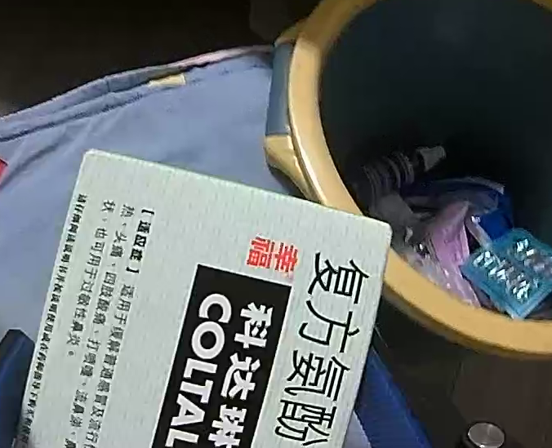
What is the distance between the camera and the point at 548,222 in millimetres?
404

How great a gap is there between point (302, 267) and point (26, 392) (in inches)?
2.54

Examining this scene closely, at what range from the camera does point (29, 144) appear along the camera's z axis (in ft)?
0.92

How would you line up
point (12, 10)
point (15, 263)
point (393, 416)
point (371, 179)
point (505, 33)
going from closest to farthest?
point (393, 416) → point (15, 263) → point (505, 33) → point (371, 179) → point (12, 10)

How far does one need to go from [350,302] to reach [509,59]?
32.6 cm

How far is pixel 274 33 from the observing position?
17.16 inches

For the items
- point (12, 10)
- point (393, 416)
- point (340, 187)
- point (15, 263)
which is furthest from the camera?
point (12, 10)

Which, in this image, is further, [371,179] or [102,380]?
[371,179]

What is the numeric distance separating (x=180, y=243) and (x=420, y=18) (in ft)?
0.96

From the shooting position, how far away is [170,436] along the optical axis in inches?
3.71

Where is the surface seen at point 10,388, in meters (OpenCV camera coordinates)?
(-0.054, 0.035, 0.089)

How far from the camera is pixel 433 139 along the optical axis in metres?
0.45

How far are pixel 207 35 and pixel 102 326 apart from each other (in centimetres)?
58.5

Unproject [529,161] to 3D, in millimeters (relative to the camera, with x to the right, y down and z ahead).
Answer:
(229, -53, 406)

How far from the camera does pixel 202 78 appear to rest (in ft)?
0.96

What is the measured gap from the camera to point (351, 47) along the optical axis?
300 millimetres

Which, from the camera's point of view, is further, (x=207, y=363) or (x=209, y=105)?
(x=209, y=105)

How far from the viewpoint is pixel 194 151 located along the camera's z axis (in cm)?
27.2

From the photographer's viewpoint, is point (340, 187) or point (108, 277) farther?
point (340, 187)

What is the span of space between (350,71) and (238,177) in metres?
0.12

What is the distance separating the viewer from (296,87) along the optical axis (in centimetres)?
25.4

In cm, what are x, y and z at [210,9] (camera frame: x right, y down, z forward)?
(-8.2, -29.0, 63.2)

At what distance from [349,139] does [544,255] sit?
18.2 cm
